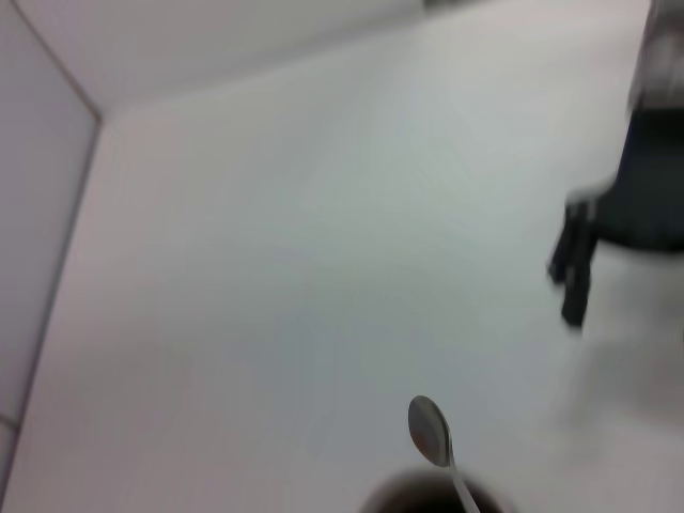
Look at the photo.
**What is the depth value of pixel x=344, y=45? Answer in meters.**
0.669m

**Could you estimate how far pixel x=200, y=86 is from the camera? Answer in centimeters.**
70.7cm

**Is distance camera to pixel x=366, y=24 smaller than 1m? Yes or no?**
yes

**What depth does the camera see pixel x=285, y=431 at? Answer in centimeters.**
43.6cm

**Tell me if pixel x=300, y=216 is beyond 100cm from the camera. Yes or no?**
no

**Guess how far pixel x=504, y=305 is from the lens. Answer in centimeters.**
44.0cm

